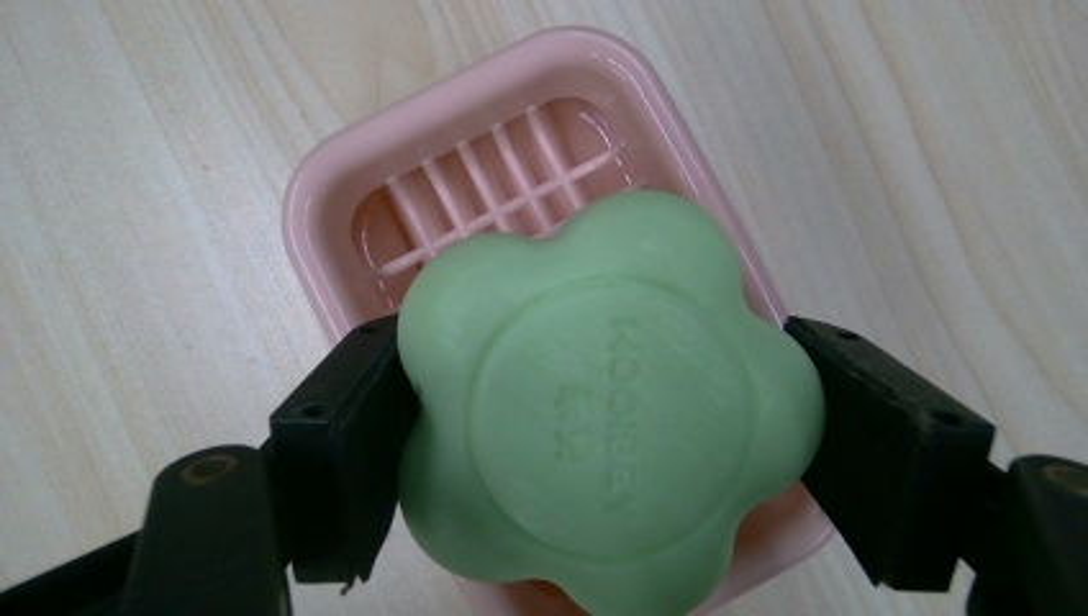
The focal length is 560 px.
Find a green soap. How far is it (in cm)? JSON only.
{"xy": [622, 419], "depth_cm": 6.8}
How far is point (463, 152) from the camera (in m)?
0.126
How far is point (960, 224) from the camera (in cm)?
14.9
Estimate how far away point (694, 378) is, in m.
0.068
